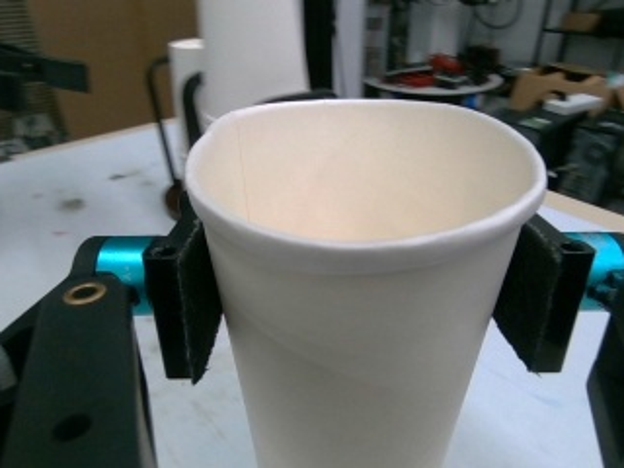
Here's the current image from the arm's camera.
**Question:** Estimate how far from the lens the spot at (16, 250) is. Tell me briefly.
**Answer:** Close to 35.5 cm.

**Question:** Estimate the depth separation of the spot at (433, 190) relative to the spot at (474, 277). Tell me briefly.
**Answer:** My estimate is 3.6 cm.

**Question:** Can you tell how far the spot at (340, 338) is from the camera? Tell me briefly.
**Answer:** Maybe 6.5 cm.

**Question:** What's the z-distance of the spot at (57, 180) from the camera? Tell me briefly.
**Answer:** I'd estimate 46.9 cm.

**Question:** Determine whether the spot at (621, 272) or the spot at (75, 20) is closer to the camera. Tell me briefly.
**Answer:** The spot at (621, 272), I think.

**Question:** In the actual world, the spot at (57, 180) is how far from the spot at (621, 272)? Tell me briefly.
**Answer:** Best guess: 52.2 cm.

